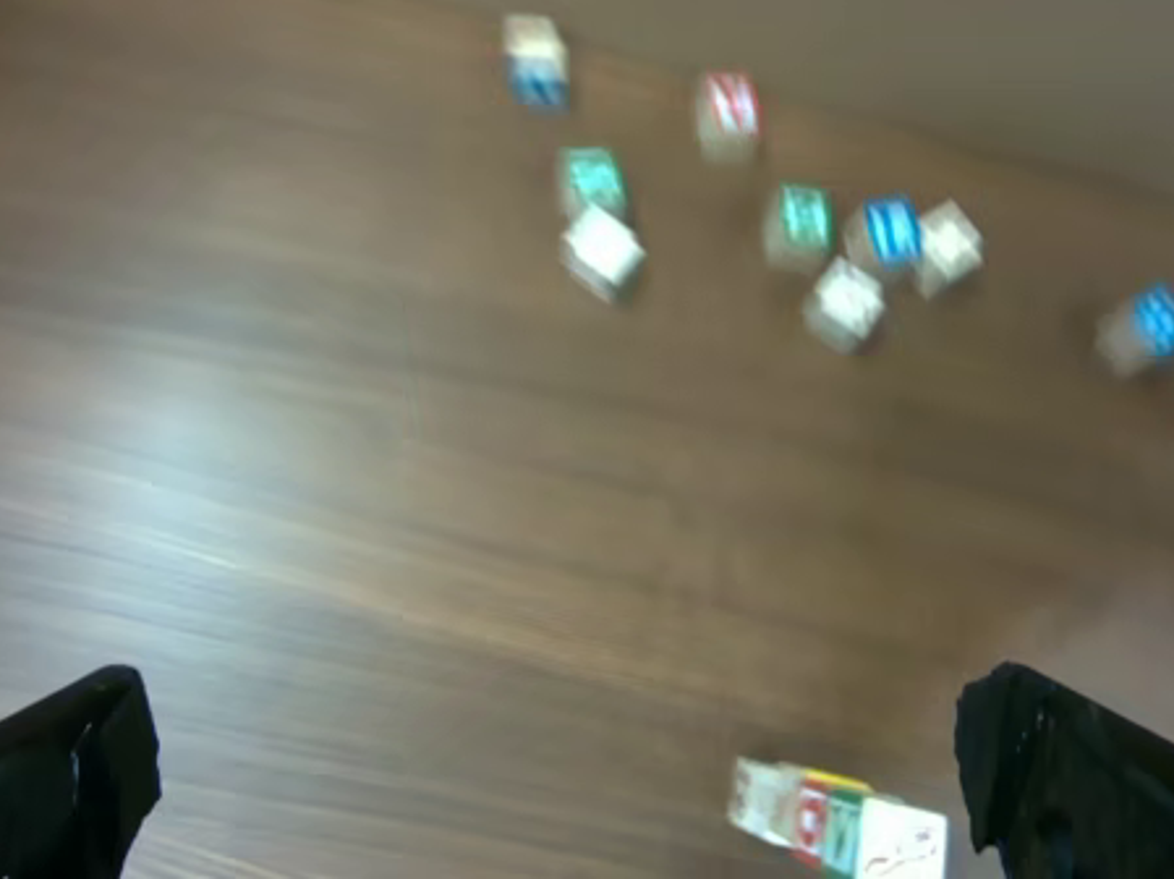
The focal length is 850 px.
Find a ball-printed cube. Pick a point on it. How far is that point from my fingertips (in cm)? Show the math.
Where the fingertips would meet: pixel (565, 710), depth ≈ 9.5 cm
Ball-printed cube: pixel (798, 210), depth ≈ 52.5 cm
Ahead = object depth - fingertip depth = 52.5 - 9.5 = 43.0 cm
Right of the fingertips ≈ 14.0 cm
Down from the fingertips ≈ -15.7 cm
Straight-line distance = √(ahead² + right² + down²) = √(43.0² + 14.0² + (-15.7)²) = 47.9 cm
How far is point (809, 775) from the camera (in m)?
0.342
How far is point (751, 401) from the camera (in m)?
0.505
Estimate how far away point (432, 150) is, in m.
0.543
